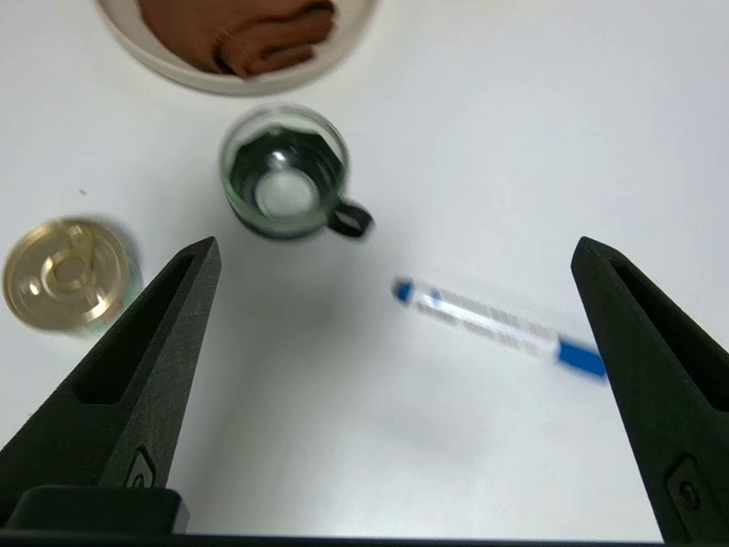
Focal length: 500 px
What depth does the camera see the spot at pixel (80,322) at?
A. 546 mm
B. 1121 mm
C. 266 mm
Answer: C.
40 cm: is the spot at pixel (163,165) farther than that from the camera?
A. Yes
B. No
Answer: B.
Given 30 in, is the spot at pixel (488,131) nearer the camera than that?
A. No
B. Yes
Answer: B.
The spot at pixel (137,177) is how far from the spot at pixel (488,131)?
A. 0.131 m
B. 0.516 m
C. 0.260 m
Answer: C.
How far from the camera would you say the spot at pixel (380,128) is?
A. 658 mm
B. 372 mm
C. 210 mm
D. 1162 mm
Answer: B.
